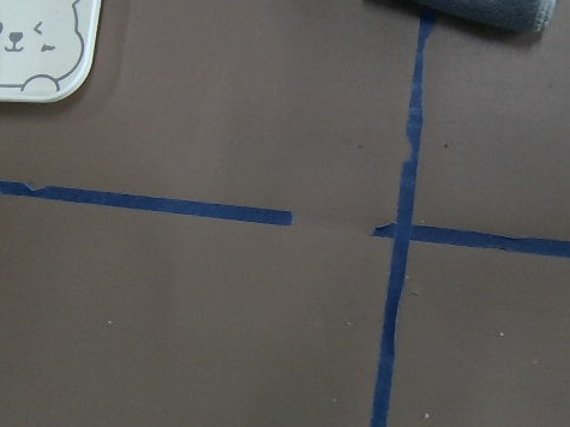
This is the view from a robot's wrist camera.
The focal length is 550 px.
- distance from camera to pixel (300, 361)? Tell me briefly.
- Pixel (300, 361) lies at roughly 35.5 cm from the camera.
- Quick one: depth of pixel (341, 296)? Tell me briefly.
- In camera coordinates, pixel (341, 296) has a depth of 35.3 cm.
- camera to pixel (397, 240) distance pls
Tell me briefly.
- Measured from the camera, pixel (397, 240) is 34.8 cm away.
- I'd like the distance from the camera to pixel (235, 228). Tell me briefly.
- The estimated depth of pixel (235, 228) from the camera is 37.6 cm.
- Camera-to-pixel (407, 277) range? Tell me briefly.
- The range from the camera to pixel (407, 277) is 34.4 cm.
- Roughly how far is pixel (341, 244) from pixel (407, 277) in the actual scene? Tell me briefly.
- Taking depth into account, pixel (341, 244) and pixel (407, 277) are 4.7 cm apart.
